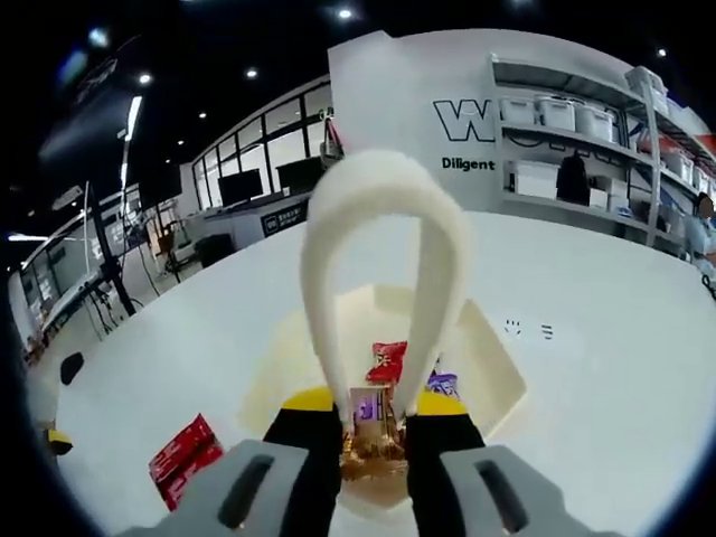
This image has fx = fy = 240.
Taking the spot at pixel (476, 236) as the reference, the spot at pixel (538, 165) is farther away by 777 millimeters.
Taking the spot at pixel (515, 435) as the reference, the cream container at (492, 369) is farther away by 38 millimeters.
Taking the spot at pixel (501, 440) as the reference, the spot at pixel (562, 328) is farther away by 81 millimeters.
